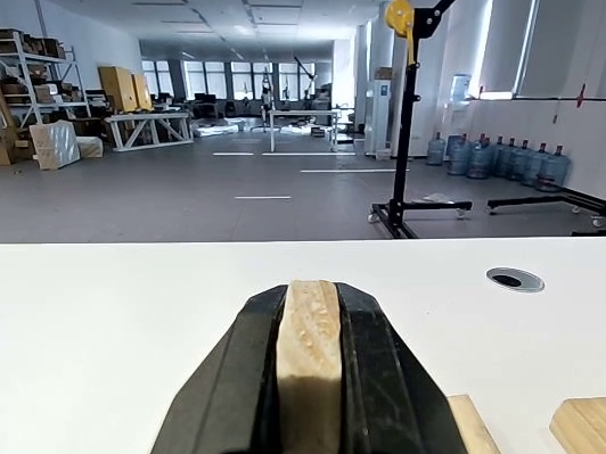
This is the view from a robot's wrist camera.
1. Please report the distance between the lens and the wooden strip at (310, 349). Use centimetres. Return JSON.
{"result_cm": 6.5}
2. Give me the direct distance from the spot at (318, 370) to the spot at (546, 385). Use centimetres. Return JSON.
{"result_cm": 26.3}
3. From this vantage point, how far off is the spot at (596, 315) (centimetres)? Return JSON.
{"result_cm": 31.4}
